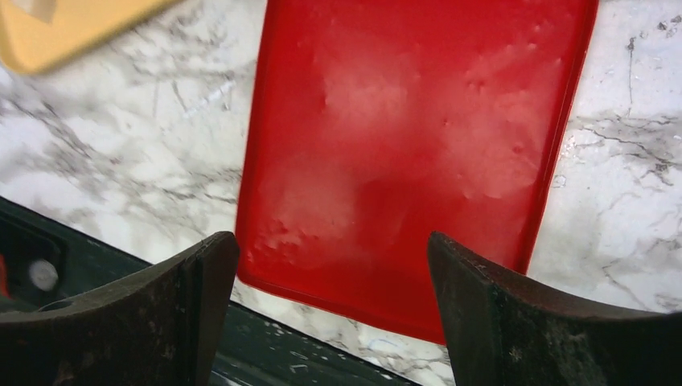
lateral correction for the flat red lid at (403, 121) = right
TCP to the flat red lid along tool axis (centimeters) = 10.6
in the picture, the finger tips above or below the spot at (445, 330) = above
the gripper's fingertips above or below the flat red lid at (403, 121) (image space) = below
